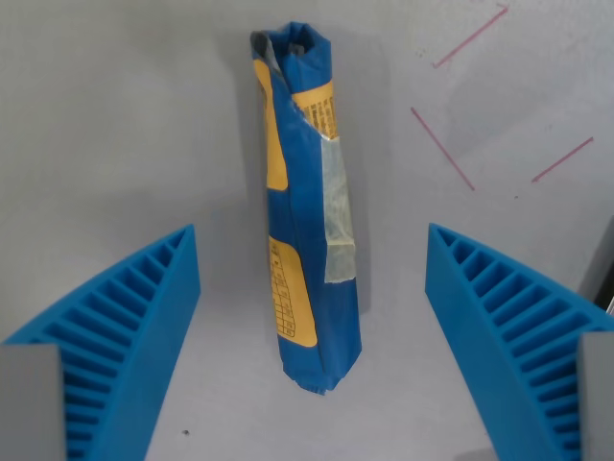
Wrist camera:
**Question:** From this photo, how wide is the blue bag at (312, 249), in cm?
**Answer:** 3.3 cm.

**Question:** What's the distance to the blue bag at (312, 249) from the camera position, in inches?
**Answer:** 8.7 in.

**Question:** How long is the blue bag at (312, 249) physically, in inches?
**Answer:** 6.0 in.

